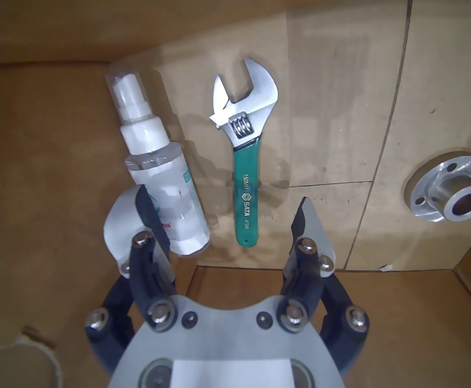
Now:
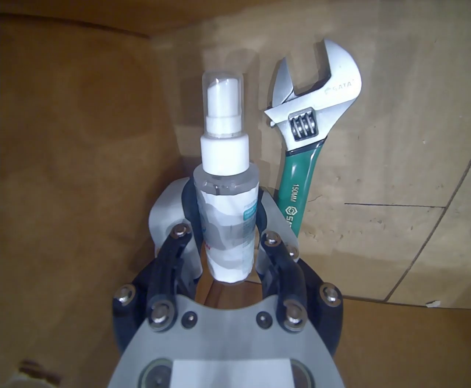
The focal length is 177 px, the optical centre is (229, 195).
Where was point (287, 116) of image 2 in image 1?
[227, 119]
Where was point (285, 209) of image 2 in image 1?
[241, 196]
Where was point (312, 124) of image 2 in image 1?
[247, 124]
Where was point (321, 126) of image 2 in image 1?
[255, 126]
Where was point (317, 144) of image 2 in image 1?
[255, 140]
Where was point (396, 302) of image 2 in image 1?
[353, 270]
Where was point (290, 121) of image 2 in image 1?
[230, 123]
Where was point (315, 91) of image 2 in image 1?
[245, 98]
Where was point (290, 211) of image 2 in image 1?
[245, 197]
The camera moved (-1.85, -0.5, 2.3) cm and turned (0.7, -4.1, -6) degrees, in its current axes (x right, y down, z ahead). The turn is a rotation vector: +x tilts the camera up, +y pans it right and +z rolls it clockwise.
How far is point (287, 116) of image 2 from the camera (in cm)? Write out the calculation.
Match in image 1: (227, 119)
Lens distortion: small
Without the rotation = (227, 119) rotated by (-0.7, 4.1, 6) degrees = (247, 122)
Shift in x = 247 - 287 = -40 px
Pixels from centre = 247 - 229 = 18 px
Depth = (focal length × move right - pixels from centre × move ahead) / shift = (177 × (-1.85) - 18 × 2.3) / (-40) = (-327.45 - 41.4) / (-40) = -368.85 / (-40) = 9.2 cm
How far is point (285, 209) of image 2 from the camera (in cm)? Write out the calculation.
Match in image 1: (241, 196)
Lens distortion: small
Without the rotation = (241, 196) rotated by (-0.7, 4.1, 6) degrees = (254, 200)
Shift in x = 254 - 285 = -31 px
Pixels from centre = 254 - 229 = 25 px
Depth = (focal length × move right - pixels from centre × move ahead) / shift = (177 × (-1.85) - 25 × 2.3) / (-31) = (-327.45 - 57.5) / (-31) = -384.95 / (-31) = 12.4 cm
